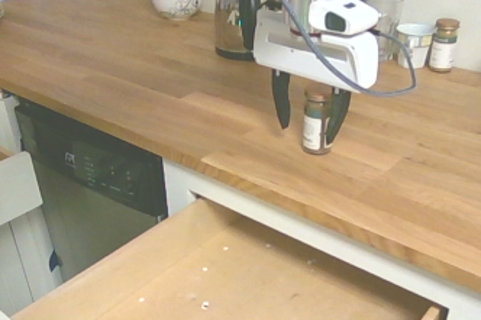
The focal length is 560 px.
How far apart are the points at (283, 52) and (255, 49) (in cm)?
5.4
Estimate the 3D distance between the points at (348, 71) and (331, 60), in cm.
3.1
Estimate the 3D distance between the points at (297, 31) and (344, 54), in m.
0.075
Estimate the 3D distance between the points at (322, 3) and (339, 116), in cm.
16.6
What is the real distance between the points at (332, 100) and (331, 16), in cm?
12.6
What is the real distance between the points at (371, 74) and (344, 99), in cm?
6.1
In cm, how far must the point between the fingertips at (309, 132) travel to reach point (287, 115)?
4.5
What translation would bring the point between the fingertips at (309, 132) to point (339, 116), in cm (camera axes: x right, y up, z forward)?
3.7, 1.8, -5.7
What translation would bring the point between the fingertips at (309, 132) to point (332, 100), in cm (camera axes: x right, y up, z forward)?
2.5, 3.9, -7.0
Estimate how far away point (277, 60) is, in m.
0.838
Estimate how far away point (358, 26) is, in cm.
71.7
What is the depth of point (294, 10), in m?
0.748
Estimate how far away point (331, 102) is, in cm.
80.9
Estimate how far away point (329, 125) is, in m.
0.828
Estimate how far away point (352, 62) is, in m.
0.748
